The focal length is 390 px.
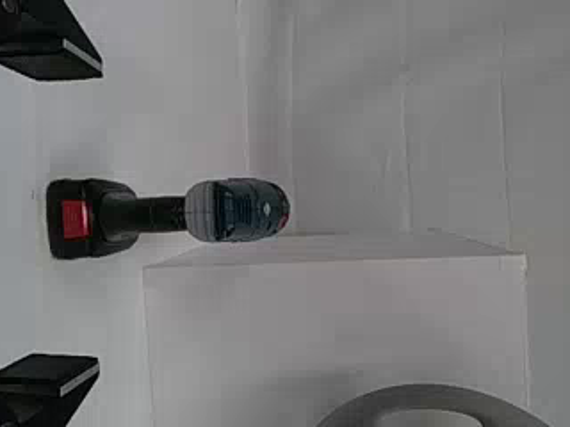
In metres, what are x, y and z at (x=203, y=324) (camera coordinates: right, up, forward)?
(-0.090, -0.123, 0.424)

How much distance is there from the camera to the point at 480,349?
15.34 inches

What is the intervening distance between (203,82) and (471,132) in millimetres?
650

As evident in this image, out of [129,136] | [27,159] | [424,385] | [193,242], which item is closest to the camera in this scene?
[27,159]

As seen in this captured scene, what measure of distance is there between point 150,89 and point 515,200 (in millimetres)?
861

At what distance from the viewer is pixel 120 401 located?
14.61 inches

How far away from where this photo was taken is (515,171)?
92.7 cm

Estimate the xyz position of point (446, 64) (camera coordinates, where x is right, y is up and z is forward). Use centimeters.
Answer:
(39.5, 36.5, 94.1)

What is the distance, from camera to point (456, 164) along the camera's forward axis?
0.944 meters

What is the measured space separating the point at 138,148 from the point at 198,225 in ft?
0.754

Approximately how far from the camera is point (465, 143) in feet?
3.085

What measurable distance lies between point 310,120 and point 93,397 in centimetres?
80.0

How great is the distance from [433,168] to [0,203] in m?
0.899

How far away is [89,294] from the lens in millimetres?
338

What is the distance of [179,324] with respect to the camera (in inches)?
16.82

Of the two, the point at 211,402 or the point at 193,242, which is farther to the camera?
the point at 193,242

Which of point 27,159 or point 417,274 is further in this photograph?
point 417,274

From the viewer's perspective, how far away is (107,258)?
36.7 cm

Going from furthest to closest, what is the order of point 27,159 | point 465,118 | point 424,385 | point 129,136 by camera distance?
point 465,118
point 129,136
point 424,385
point 27,159

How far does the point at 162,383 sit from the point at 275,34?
0.863m

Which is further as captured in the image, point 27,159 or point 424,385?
point 424,385

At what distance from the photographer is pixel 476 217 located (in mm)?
939

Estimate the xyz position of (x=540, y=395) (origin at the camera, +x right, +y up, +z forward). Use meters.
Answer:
(0.611, -0.437, 0.909)
